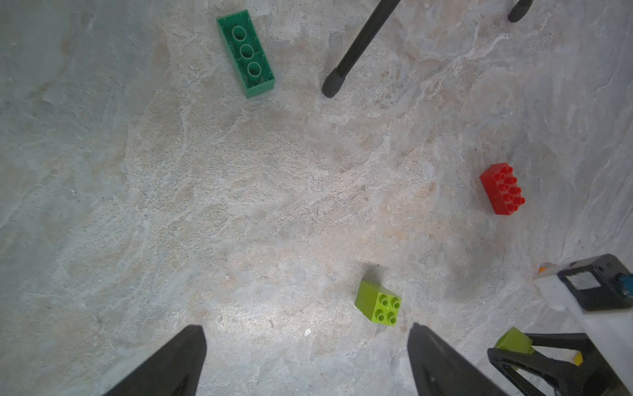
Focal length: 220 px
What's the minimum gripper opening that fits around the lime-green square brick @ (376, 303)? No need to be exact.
5 centimetres, roughly.
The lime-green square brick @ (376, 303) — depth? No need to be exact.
Roughly 24 centimetres from the viewpoint.
